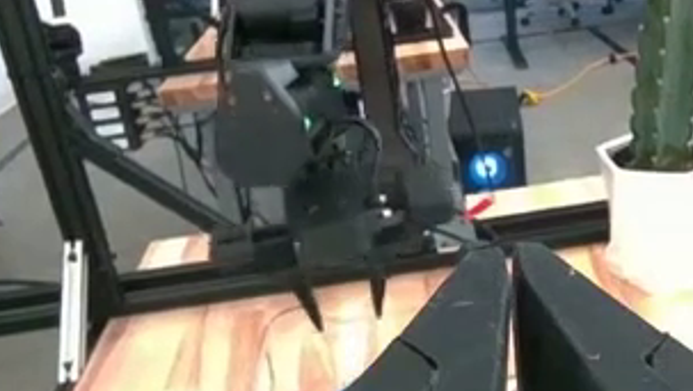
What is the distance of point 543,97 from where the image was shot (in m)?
3.852

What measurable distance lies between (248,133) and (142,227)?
7.774 ft

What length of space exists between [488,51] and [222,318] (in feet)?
13.845

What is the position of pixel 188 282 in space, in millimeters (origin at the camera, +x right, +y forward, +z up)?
(-188, 953, -104)

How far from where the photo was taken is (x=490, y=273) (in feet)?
0.302

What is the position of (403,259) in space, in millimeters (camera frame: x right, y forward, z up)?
(72, 909, -76)

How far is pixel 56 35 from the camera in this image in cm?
192.5

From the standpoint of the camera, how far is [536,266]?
94 millimetres

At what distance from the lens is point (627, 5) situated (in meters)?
5.134

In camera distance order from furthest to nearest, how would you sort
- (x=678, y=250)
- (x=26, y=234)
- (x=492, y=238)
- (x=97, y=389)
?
(x=26, y=234) → (x=492, y=238) → (x=97, y=389) → (x=678, y=250)

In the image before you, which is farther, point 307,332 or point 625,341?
point 307,332

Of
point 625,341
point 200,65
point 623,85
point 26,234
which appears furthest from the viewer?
point 623,85

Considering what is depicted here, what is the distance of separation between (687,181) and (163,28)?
65.31 inches

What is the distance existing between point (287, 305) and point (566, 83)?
3.482 m

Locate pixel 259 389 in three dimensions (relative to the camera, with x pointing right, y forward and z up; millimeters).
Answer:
(-81, 755, -188)

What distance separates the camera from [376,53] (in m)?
0.784

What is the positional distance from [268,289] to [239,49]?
433mm

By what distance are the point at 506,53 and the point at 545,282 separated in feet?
15.777

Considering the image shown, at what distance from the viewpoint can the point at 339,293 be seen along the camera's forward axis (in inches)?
34.84

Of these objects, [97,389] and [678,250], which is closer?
[678,250]

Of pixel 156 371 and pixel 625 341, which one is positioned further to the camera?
pixel 156 371

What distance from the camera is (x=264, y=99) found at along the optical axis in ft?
1.600

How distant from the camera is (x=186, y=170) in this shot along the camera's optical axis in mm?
2113
